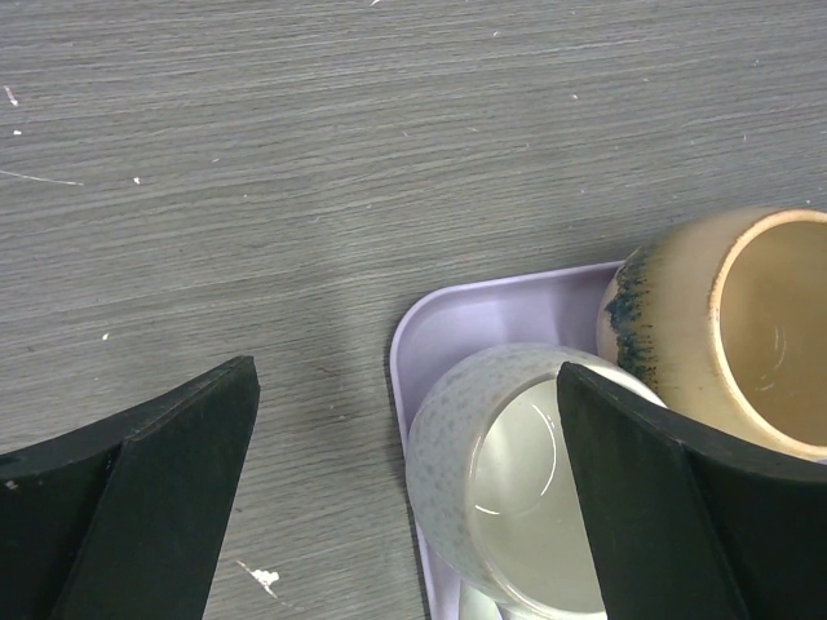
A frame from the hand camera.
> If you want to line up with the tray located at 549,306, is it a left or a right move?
Hmm, right.
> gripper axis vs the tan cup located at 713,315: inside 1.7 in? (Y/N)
N
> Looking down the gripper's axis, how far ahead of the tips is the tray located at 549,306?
Approximately 3.1 in.
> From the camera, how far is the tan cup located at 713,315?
It's roughly 6.4 in from the lens.
